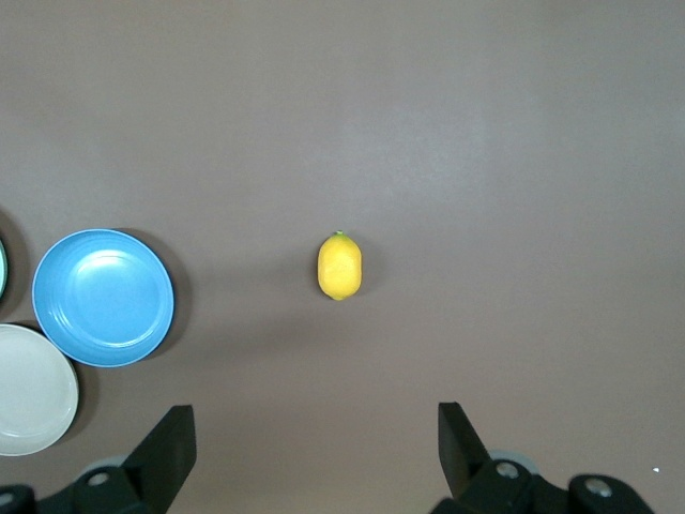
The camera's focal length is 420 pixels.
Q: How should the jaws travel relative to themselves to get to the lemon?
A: Right 6 mm / up 22 mm / forward 379 mm.
